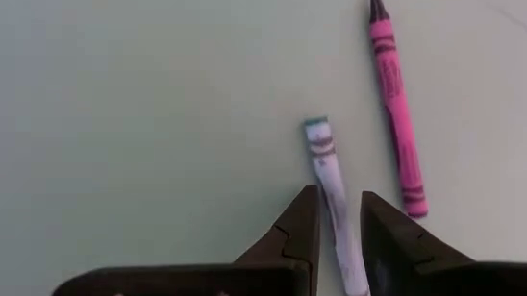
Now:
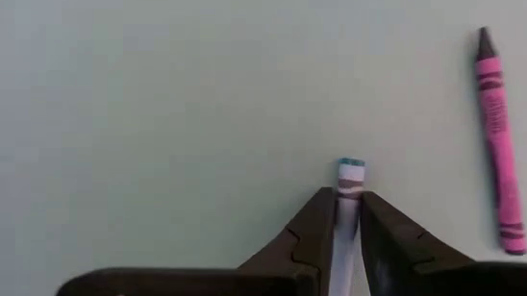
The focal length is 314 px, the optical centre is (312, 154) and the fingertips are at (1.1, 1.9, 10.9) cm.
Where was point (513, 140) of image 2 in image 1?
[407, 103]
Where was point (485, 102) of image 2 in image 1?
[381, 65]
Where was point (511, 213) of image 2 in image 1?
[411, 177]
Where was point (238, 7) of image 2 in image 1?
out of view
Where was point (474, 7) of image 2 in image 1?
out of view
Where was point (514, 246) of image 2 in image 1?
[415, 209]
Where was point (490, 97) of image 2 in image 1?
[385, 60]
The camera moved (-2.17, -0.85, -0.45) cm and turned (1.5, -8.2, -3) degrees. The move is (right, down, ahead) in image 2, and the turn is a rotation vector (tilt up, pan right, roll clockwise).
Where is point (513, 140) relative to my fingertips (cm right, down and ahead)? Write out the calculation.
Match in image 1: (407, 103)
Lens distortion: small
Corrected for the turn = (407, 103) rotated by (-1.5, 8.2, 3) degrees = (461, 115)
Shift in x = 461 - 513 = -52 px
Pixels from centre = 461 - 312 = 149 px
Depth = (focal length * move right - pixels from centre * move ahead) / shift = (314 * (-2.17) - 149 * (-0.45)) / (-52) = (-681.38 - (-67.05)) / (-52) = -614.33 / (-52) = 11.8 cm
Right of the camera = (x - centre x) * depth / focal length = (513 - 312) * 11.8 / 314 = 7.6 cm
Down from the camera = (y - centre y) * depth / focal length = (140 - 154) * 11.8 / 314 = -0.5 cm
Offset = (right, down, depth) - fingertips = (7.6, -0.5, 11.8) - (1.1, 1.9, 10.9) = (6.5, -2.4, 0.9) cm
Between the fingers? no
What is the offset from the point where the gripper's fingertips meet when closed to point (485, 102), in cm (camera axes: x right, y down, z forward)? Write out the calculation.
Match in image 1: (381, 65)
Lens distortion: small
Corrected for the turn = (381, 65) rotated by (-1.5, 8.2, 3) degrees = (434, 75)
Shift in x = 434 - 485 = -51 px
Pixels from centre = 434 - 312 = 122 px
Depth = (focal length * move right - pixels from centre * move ahead) / shift = (314 * (-2.17) - 122 * (-0.45)) / (-51) = (-681.38 - (-54.9)) / (-51) = -626.48 / (-51) = 12.3 cm
Right of the camera = (x - centre x) * depth / focal length = (485 - 312) * 12.3 / 314 = 6.8 cm
Down from the camera = (y - centre y) * depth / focal length = (102 - 154) * 12.3 / 314 = -2.0 cm
Offset = (right, down, depth) - fingertips = (6.8, -2.0, 12.3) - (1.1, 1.9, 10.9) = (5.7, -3.9, 1.4) cm
Between the fingers? no
